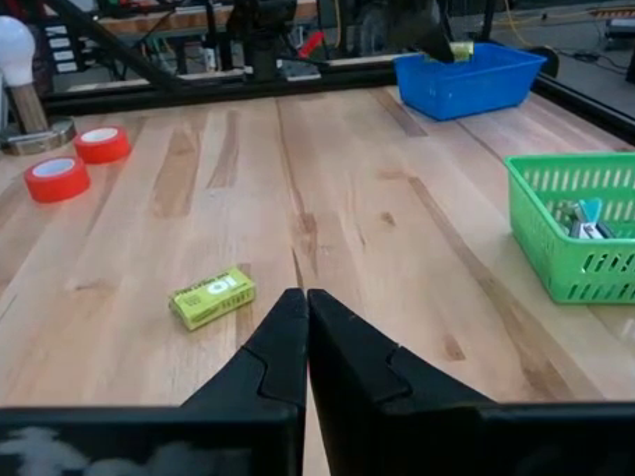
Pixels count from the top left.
Question: At what distance from the camera does the spot at pixel <289, 165> appear, in meters?
Answer: Somewhere near 0.480 m.

Question: Okay, the spot at pixel <290, 210> versus the spot at pixel <289, 346>: which one's closer to the camera?
Answer: The spot at pixel <289, 346> is closest.

Question: the camera and the spot at pixel <445, 327> more than 0.1 m apart? Yes or no?
Answer: yes

